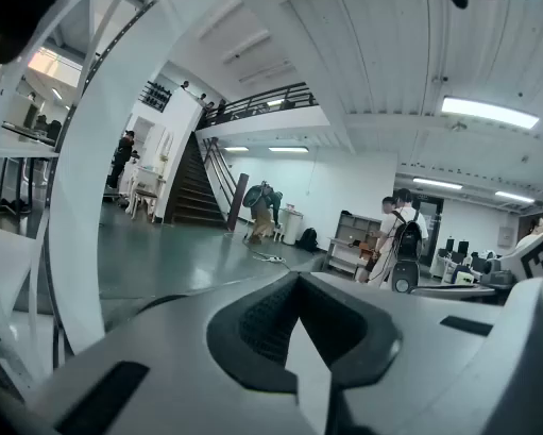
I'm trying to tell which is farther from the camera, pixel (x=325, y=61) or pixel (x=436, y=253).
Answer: pixel (x=436, y=253)
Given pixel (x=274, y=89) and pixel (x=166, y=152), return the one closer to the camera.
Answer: pixel (x=166, y=152)
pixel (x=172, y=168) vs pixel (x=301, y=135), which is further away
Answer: pixel (x=301, y=135)
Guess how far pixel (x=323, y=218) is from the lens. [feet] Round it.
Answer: 11
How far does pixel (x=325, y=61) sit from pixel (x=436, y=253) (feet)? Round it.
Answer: 19
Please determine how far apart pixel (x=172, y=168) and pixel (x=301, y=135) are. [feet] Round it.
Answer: 9
